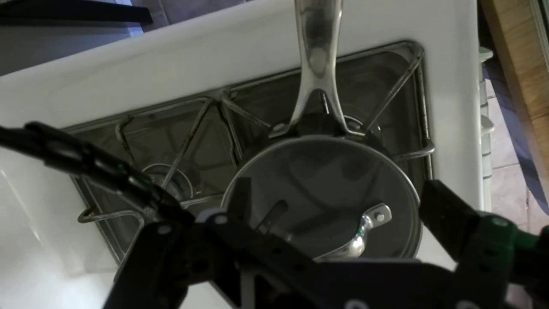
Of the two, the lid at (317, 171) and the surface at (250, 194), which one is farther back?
lid at (317, 171)

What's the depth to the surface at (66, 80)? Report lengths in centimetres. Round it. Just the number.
35

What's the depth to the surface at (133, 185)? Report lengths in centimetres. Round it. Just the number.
13

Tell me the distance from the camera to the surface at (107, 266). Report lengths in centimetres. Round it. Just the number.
46

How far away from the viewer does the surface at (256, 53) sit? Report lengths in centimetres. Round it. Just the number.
33

